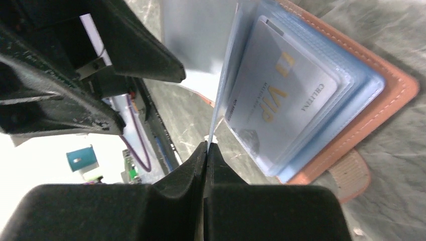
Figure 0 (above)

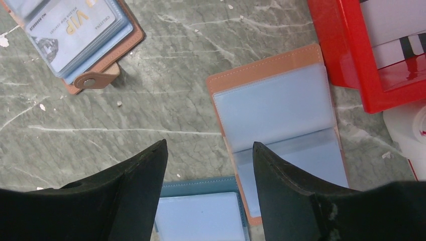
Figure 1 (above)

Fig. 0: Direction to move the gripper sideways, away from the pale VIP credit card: left.
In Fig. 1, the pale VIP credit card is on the left.
